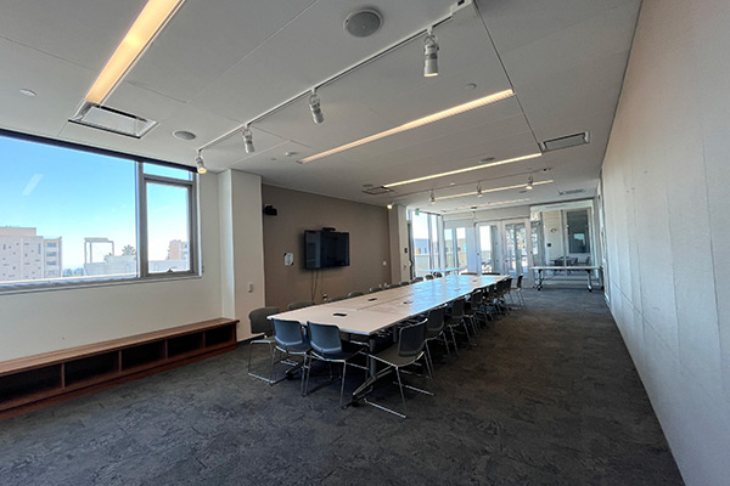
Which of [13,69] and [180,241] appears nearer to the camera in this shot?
[13,69]

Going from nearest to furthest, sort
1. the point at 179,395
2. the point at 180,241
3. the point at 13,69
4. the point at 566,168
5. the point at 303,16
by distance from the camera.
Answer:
the point at 303,16 → the point at 13,69 → the point at 179,395 → the point at 180,241 → the point at 566,168

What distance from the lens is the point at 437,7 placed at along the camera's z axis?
1874 millimetres

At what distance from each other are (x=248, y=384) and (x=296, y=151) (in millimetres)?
3225

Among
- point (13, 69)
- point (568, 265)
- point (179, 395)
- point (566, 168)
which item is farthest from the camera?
point (568, 265)

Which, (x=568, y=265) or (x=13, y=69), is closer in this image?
(x=13, y=69)

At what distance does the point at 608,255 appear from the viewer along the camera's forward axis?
18.2 feet

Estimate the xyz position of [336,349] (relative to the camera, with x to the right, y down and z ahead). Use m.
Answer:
(-0.30, 1.11, 3.09)

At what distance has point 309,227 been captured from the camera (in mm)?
7066

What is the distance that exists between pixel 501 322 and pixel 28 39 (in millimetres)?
7284

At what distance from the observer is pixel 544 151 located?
4852 mm

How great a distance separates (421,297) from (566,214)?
9.50 m

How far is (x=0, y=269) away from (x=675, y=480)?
21.3 ft

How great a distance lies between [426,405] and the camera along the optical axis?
9.62ft

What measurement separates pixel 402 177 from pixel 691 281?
508 centimetres

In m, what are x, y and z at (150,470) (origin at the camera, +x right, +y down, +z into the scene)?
(-1.58, 1.68, 2.18)

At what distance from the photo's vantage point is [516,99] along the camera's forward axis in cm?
309

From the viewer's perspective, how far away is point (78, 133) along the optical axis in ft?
11.6

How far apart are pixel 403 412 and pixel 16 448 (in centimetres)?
334

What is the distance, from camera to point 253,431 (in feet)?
8.57

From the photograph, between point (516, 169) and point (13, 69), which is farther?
point (516, 169)

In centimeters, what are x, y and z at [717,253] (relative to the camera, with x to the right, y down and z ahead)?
(147, 4, 124)

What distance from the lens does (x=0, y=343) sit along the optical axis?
3.34m
